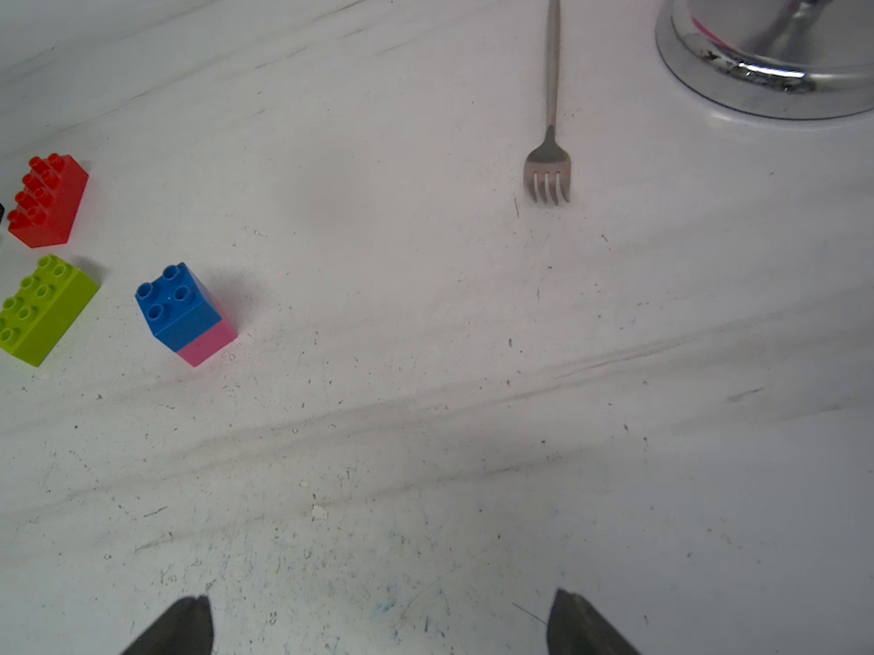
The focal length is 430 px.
Should the camera swing left or right to carry the pink brick located at x=221, y=332 away from the centre of the view?
Right
Suppose the lime-green two-by-four brick located at x=39, y=314 and the pink brick located at x=221, y=332 swapped spots. In the image, which side of the pink brick located at x=221, y=332 would the lime-green two-by-four brick located at x=39, y=314 then be on: left or right?
Right
From the camera's view, does putting your hand on the right side of the lime-green two-by-four brick located at x=39, y=314 and pushing move the lime-green two-by-four brick located at x=39, y=314 toward the blue brick located at x=174, y=301?
No
To drag the blue brick located at x=174, y=301 toward the middle of the image, which side of it do you hold, left or right?
Right
